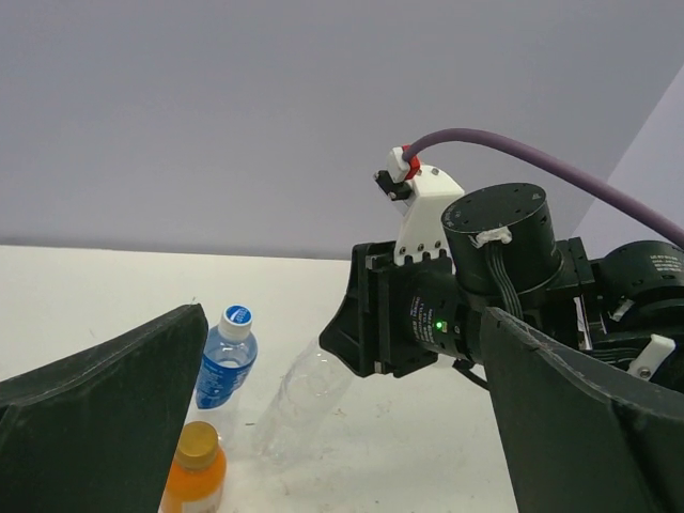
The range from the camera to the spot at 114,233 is 78 centimeters.
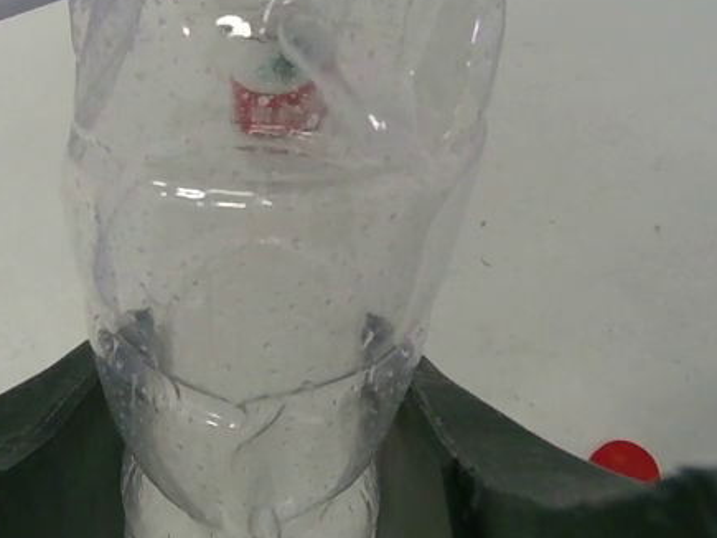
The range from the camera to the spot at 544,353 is 41 centimeters.
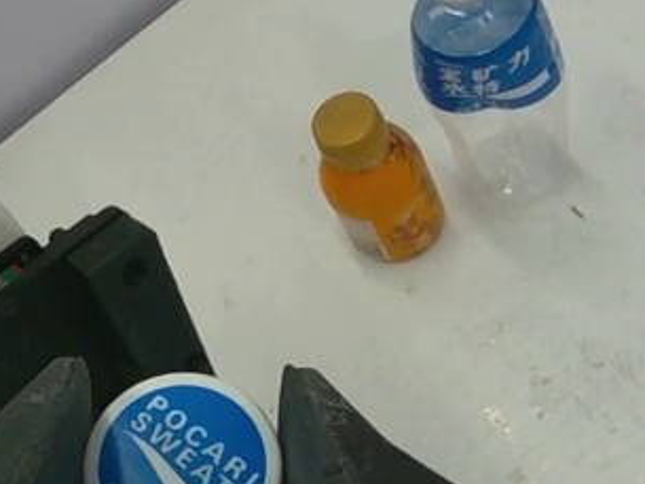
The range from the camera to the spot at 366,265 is 62 centimeters.
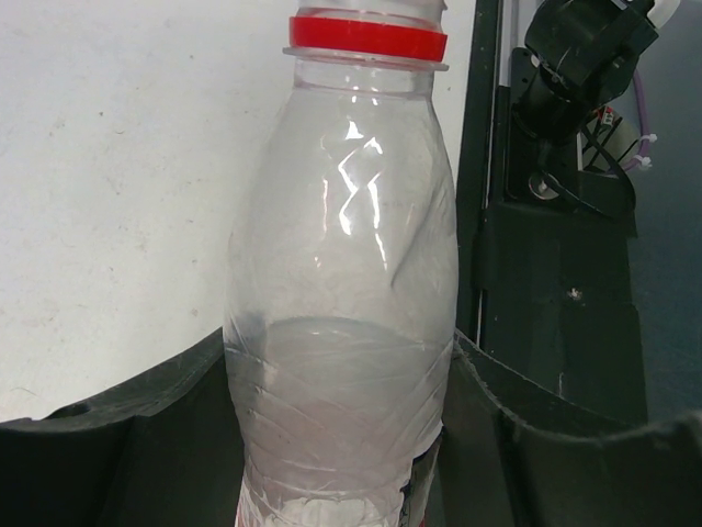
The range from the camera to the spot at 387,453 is 10 centimeters.
